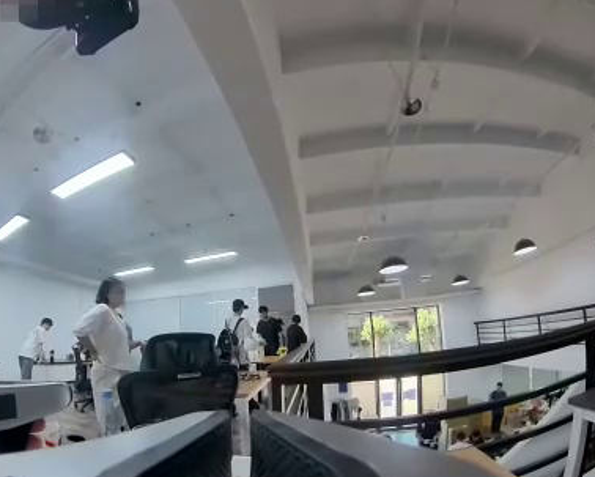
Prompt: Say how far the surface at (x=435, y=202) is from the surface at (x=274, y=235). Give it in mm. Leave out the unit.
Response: 3643

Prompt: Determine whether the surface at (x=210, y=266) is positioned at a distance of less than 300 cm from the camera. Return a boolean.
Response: False

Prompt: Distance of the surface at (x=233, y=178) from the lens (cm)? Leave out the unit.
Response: 388.4

